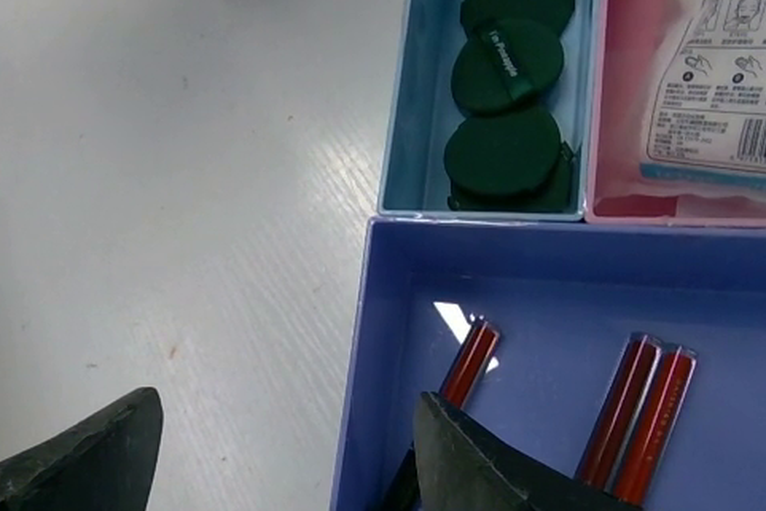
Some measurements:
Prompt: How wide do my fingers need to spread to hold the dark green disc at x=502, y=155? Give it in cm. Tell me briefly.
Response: Edge to edge, the dark green disc at x=502, y=155 spans 5.0cm.

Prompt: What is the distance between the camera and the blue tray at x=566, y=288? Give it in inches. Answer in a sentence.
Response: Measured from the camera, the blue tray at x=566, y=288 is 10.8in away.

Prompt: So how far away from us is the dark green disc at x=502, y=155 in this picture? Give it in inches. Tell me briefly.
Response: The depth of the dark green disc at x=502, y=155 is 11.1in.

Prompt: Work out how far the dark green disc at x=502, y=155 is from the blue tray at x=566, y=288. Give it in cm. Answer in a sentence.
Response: The segment joining the dark green disc at x=502, y=155 and the blue tray at x=566, y=288 has a length of 6.6cm.

